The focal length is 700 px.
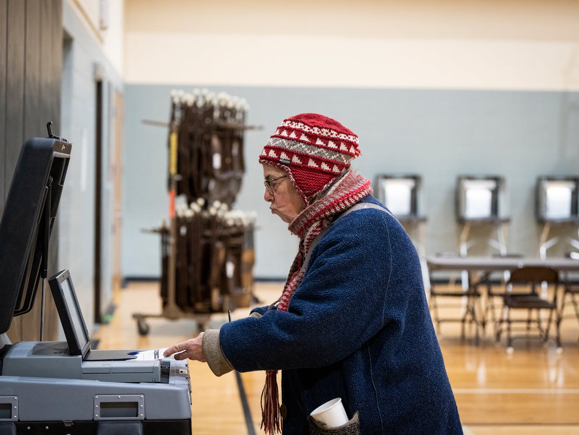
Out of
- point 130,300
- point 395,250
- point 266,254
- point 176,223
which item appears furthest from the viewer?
point 266,254

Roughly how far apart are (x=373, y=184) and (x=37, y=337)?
7.99 meters

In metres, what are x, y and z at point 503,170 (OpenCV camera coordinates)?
(3.26, -0.71, 10.76)

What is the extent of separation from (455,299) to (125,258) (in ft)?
15.6

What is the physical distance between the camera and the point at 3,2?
251cm

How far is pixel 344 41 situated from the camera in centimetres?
1060

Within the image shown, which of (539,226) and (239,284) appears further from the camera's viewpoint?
(539,226)

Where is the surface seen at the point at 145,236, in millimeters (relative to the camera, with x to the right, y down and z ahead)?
(-2119, 276, 10306)

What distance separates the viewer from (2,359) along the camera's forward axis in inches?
57.4

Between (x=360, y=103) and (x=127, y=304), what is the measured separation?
15.3ft

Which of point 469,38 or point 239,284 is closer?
point 239,284

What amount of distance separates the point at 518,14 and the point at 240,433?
8994mm

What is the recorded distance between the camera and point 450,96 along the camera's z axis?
10.7m

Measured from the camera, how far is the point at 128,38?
1018 cm

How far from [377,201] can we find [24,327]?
1707mm

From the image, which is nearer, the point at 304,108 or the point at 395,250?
the point at 395,250

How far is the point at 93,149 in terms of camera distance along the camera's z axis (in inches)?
259

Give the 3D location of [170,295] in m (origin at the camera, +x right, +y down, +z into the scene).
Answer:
(-1.07, 0.70, 6.29)

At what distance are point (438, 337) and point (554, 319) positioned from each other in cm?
192

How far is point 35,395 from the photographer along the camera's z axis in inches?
54.1

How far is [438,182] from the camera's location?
34.9 ft

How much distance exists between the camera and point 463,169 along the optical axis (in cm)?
1069

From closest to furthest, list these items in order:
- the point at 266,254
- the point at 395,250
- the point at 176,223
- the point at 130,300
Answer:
1. the point at 395,250
2. the point at 176,223
3. the point at 130,300
4. the point at 266,254
